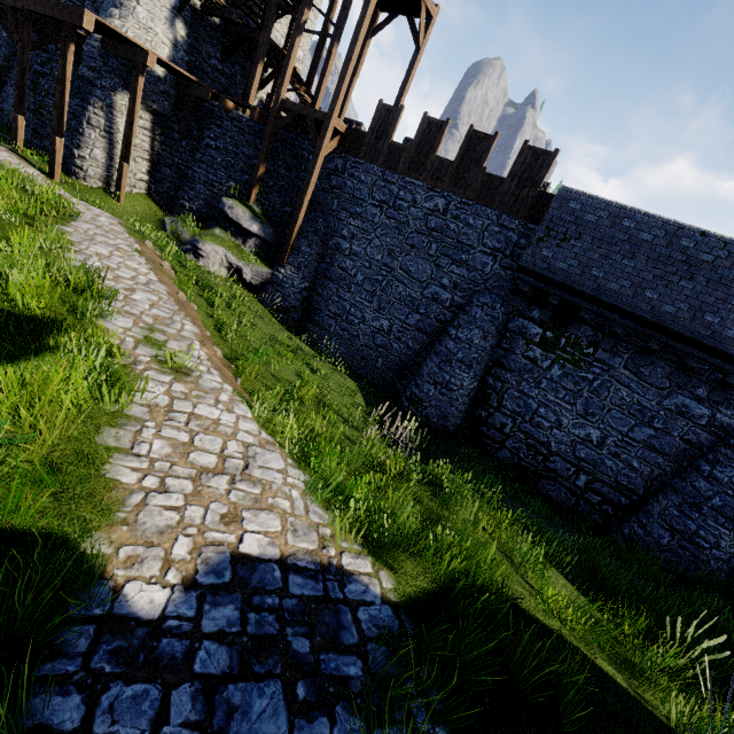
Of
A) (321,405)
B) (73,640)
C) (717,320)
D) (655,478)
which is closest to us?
(73,640)

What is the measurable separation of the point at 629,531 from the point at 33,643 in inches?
523

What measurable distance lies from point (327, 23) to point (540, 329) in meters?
18.0

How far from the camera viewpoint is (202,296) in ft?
38.9

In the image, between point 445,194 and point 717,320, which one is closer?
point 717,320

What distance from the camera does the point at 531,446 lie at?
12922mm

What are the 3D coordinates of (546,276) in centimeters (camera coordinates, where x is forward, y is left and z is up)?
(1166, -570, 286)

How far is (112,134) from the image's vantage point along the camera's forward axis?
16125 mm

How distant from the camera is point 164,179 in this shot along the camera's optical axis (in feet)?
59.4

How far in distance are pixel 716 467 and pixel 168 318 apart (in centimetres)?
1411

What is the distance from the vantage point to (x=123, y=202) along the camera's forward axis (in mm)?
16766

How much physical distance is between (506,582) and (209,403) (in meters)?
4.77

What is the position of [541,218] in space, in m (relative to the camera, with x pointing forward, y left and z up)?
(11.99, -5.72, 4.85)

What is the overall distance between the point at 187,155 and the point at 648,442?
22.5 meters

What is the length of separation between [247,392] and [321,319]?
9447 mm

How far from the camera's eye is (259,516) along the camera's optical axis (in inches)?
157

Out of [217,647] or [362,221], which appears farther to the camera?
[362,221]

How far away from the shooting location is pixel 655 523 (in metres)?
10.2

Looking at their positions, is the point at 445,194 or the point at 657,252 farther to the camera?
the point at 445,194

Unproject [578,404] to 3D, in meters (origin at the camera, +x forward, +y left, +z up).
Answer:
(12.06, -6.95, -1.23)

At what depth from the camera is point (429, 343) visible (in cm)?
1434

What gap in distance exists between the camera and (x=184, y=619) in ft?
9.12

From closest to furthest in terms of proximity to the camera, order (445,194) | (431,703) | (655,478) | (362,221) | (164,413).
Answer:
1. (431,703)
2. (164,413)
3. (655,478)
4. (445,194)
5. (362,221)
